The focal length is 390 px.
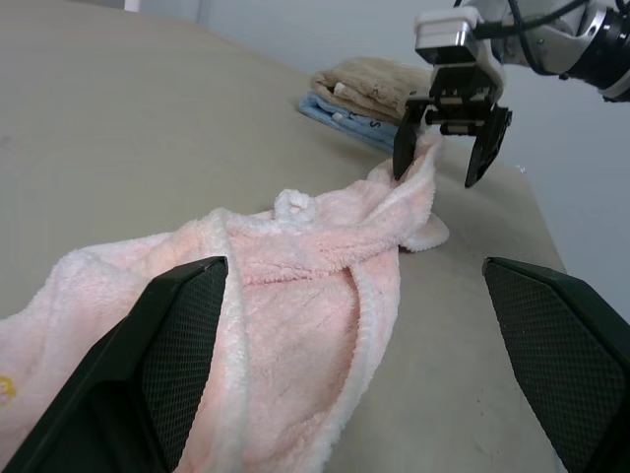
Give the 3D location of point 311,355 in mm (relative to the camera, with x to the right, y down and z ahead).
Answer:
(-1, 50, 167)

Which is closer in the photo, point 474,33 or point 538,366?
point 538,366

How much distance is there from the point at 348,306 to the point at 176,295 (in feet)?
0.435

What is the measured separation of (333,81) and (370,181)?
213 mm

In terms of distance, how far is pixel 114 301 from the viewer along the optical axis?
0.453ft

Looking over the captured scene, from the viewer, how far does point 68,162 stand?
0.227 meters

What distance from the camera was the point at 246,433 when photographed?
12.8 cm

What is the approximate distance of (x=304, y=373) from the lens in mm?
158

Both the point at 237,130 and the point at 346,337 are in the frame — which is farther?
the point at 237,130

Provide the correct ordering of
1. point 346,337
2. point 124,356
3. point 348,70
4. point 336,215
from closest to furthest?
point 124,356 → point 346,337 → point 336,215 → point 348,70

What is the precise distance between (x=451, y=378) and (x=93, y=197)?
0.678 ft

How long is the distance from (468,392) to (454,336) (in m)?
0.035

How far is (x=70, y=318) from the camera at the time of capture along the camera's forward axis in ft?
0.430

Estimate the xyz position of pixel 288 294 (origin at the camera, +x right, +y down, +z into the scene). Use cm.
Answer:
(-1.3, 2.7, 19.1)

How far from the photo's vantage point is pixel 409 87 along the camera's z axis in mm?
462

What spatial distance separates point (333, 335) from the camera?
0.179 m

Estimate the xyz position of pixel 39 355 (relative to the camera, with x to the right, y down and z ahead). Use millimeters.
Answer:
(-90, 38, 126)

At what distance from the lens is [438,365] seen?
187mm

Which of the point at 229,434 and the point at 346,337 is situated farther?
the point at 346,337

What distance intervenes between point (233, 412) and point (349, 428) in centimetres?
4.7

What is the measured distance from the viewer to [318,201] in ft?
0.897

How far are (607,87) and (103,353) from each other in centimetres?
41.1

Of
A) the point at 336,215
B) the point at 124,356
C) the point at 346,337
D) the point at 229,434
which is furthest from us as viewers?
the point at 336,215
